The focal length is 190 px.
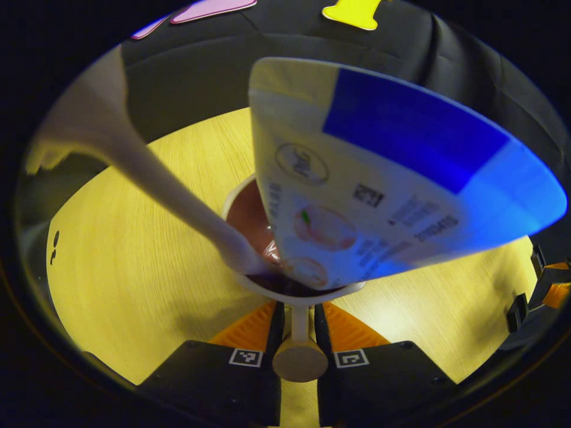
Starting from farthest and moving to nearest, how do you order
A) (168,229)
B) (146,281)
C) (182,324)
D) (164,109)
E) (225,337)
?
(164,109) → (168,229) → (146,281) → (182,324) → (225,337)

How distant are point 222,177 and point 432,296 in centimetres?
31.2

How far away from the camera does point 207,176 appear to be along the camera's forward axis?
251mm

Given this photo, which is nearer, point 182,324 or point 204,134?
point 182,324

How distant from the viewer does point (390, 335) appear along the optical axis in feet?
0.419

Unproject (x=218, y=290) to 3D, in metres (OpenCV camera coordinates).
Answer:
(-0.068, 0.085, 0.167)

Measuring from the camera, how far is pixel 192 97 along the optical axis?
26.9 centimetres

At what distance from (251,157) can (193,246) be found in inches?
6.38

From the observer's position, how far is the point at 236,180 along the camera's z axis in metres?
0.243

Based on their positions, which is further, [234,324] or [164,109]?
[164,109]

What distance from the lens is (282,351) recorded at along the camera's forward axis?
6.8cm

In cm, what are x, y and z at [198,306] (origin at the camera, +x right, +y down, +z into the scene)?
(-9.0, 10.4, 15.7)

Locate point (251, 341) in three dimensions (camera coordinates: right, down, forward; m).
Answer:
(-0.020, 0.077, 0.079)

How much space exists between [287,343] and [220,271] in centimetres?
12.0

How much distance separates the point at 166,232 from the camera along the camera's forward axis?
20.4cm

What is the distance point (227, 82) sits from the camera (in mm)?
274

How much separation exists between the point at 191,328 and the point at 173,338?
0.031 m

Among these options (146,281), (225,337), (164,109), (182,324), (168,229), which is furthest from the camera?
(164,109)

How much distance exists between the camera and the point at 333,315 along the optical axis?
0.104 m

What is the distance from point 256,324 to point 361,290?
0.110 meters

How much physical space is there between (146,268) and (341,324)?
221mm

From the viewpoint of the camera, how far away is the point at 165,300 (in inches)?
6.23

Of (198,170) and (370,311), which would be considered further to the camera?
(198,170)
